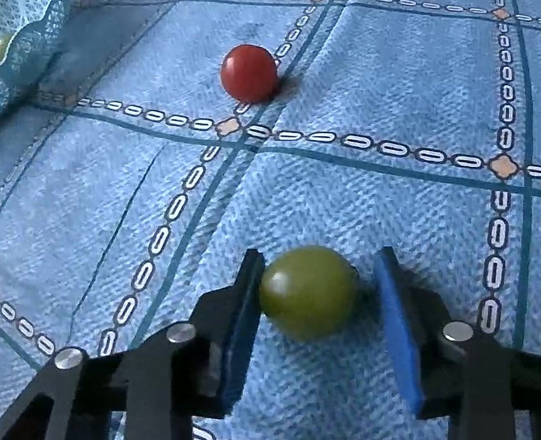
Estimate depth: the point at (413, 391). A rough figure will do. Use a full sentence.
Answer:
Seen from the camera, the point at (413, 391) lies at a depth of 7cm.
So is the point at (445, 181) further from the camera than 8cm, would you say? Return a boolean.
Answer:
true
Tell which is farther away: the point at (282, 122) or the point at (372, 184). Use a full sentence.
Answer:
Of the point at (282, 122) and the point at (372, 184), the one sitting further away is the point at (282, 122).
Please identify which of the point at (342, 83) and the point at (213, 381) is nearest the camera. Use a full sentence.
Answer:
Weighing the point at (342, 83) against the point at (213, 381) for camera distance, the nearer is the point at (213, 381).
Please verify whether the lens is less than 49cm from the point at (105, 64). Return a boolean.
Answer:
true
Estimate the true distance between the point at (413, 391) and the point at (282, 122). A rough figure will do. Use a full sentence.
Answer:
The distance of the point at (413, 391) from the point at (282, 122) is about 14cm.
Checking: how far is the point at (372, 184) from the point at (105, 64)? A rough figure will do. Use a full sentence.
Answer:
The real-world distance between the point at (372, 184) and the point at (105, 64) is approximately 20cm.
